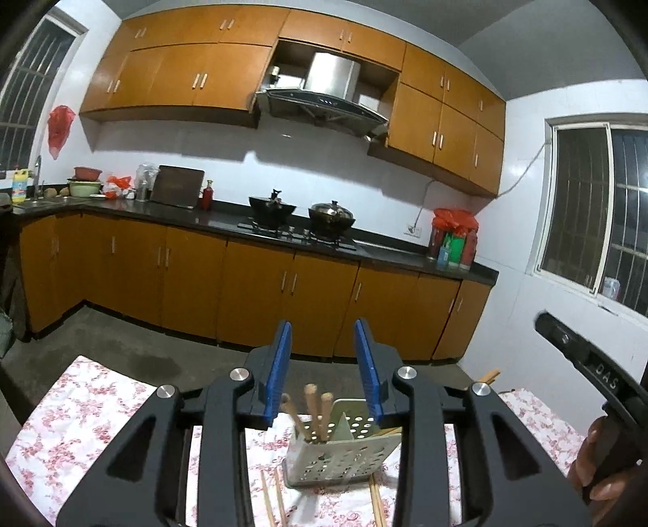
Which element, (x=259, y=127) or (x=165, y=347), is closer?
(x=165, y=347)

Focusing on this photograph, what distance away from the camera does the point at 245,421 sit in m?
0.068

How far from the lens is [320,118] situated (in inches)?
59.82

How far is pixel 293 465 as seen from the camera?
0.734 ft

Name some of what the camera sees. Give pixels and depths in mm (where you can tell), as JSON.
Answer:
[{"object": "dark counter", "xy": [227, 221]}, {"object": "pale perforated utensil holder", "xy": [344, 462], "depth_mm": 231}]

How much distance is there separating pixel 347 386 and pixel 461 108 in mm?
2174

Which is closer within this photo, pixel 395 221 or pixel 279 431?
pixel 279 431

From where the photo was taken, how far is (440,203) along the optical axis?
201.4 cm

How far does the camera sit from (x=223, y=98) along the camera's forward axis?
122.3cm

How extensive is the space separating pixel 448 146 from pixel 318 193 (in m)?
1.059

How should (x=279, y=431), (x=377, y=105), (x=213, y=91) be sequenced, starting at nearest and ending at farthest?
(x=279, y=431) < (x=213, y=91) < (x=377, y=105)

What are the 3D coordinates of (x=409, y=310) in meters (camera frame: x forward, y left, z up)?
(1.555, -0.563, -0.308)

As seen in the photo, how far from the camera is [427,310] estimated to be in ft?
5.187

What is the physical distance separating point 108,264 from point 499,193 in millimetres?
2973

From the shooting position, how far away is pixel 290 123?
5.478 feet

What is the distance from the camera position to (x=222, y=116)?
4.619 feet

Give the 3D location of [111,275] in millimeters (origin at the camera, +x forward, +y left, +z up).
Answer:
(1177, 1365, -81)

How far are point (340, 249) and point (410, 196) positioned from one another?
37.51 inches
